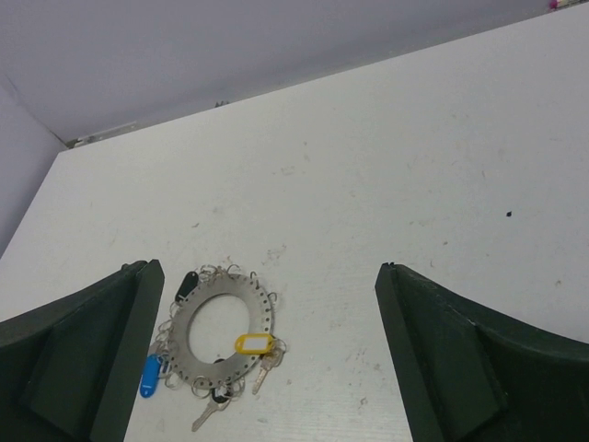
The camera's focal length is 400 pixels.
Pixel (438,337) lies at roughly 9.9 cm from the camera.
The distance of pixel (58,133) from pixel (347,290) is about 83.2 cm.
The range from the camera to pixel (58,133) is 92.0 cm.
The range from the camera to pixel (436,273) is 42.1 cm.
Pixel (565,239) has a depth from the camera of 39.5 cm.
